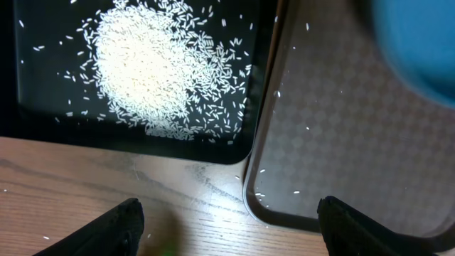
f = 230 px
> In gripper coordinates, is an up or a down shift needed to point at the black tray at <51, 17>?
Up.
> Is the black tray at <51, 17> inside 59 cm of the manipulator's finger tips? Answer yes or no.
Yes.
